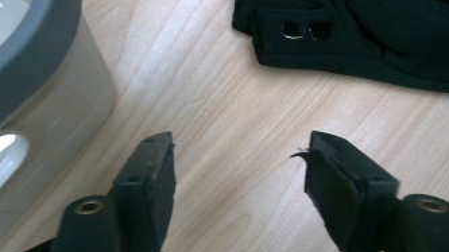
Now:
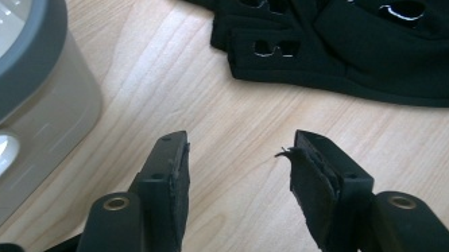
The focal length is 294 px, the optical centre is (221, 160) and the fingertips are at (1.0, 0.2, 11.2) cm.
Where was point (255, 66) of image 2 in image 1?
[283, 51]
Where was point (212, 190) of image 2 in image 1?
[236, 188]
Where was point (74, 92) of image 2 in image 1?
[87, 82]
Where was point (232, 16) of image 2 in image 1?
out of view
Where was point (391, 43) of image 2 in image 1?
[433, 23]
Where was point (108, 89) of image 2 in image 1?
[121, 77]
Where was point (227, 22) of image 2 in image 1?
[251, 1]
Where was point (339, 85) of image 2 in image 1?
[373, 71]
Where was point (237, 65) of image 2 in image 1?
[264, 49]
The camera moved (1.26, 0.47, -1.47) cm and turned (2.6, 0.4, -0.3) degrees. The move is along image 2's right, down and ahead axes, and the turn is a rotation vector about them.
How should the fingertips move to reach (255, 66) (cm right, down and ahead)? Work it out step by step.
In image 1: (283, 51)
Lens distortion: small
Without the rotation = (283, 51) rotated by (-2.6, -0.4, 0.3) degrees = (280, 66)
Shift in x = 280 - 255 = 25 px
Pixels from centre = 280 - 221 = 59 px
Depth = (focal length · move right - pixels from centre · move ahead) / shift = (294 · 1.26 - 59 · (-1.47)) / 25 = (370.44 - (-86.73)) / 25 = 457.17 / 25 = 18.3 cm
Right of the camera = (x - centre x) · depth / focal length = (255 - 221) · 18.3 / 294 = 2.1 cm
Down from the camera = (y - centre y) · depth / focal length = (66 - 160) · 18.3 / 294 = -5.9 cm
Offset = (right, down, depth) - fingertips = (2.1, -5.9, 18.3) - (1.0, 0.2, 11.2) = (1.1, -6.1, 7.1) cm
Between the fingers? no
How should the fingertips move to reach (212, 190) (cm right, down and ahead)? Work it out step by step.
In image 1: (236, 188)
Lens distortion: small
Without the rotation = (236, 188) rotated by (-2.6, -0.4, 0.3) degrees = (234, 202)
Shift in x = 234 - 212 = 22 px
Pixels from centre = 234 - 221 = 13 px
Depth = (focal length · move right - pixels from centre · move ahead) / shift = (294 · 1.26 - 13 · (-1.47)) / 22 = (370.44 - (-19.11)) / 22 = 389.55 / 22 = 17.7 cm
Right of the camera = (x - centre x) · depth / focal length = (212 - 221) · 17.7 / 294 = -0.5 cm
Down from the camera = (y - centre y) · depth / focal length = (190 - 160) · 17.7 / 294 = 1.8 cm
Offset = (right, down, depth) - fingertips = (-0.5, 1.8, 17.7) - (1.0, 0.2, 11.2) = (-1.5, 1.6, 6.5) cm
Between the fingers? no
